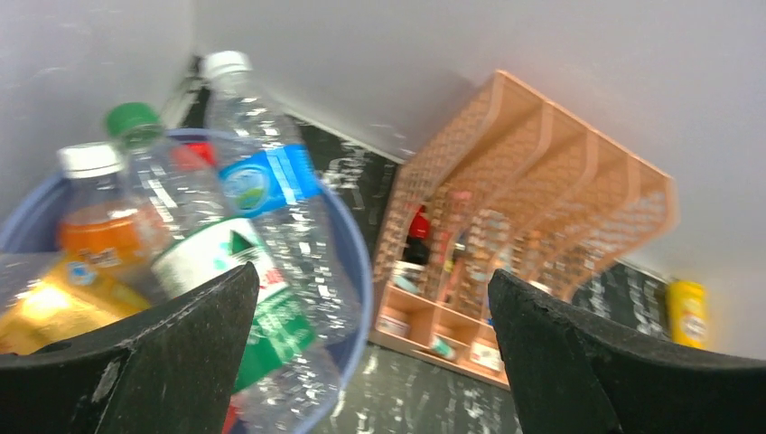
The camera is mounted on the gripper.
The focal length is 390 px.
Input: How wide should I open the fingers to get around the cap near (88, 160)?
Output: about 2.1 centimetres
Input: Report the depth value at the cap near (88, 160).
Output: about 23.2 centimetres
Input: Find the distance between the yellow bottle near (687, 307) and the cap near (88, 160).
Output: about 111.5 centimetres
